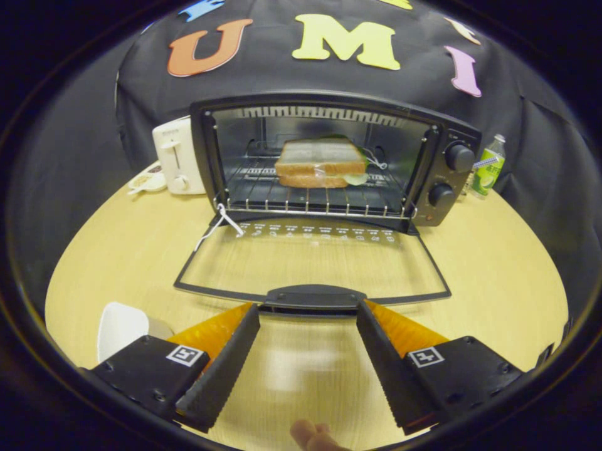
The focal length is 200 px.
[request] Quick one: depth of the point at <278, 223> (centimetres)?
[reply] around 27.3 cm
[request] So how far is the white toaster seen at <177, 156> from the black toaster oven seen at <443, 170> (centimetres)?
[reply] around 37.0 cm
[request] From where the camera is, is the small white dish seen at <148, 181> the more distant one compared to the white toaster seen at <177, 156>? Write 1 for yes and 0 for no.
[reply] 1
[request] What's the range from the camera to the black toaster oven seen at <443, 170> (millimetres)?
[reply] around 185 mm
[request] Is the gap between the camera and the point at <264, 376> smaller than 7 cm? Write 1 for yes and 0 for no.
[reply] 0
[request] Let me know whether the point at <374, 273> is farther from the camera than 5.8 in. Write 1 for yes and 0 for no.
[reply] 1
